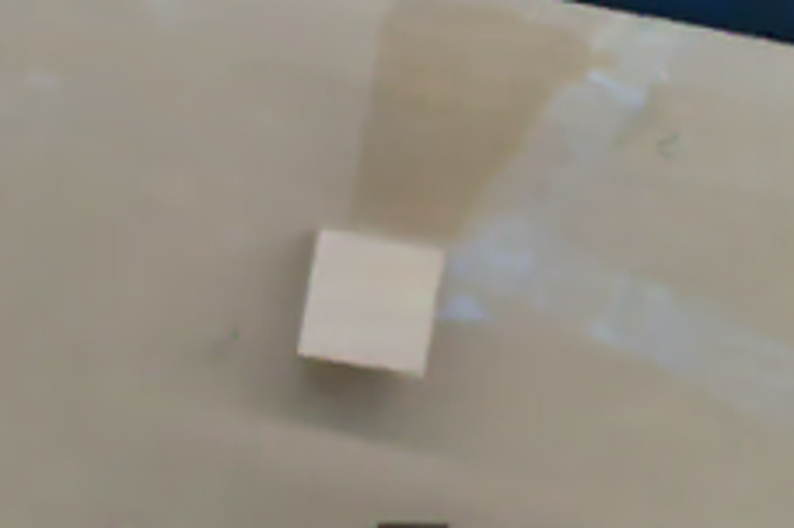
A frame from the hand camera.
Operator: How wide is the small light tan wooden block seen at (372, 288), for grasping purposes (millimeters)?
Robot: Probably around 30 millimeters.
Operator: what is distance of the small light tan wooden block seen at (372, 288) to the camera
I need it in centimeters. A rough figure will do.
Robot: 37 centimeters from the camera.
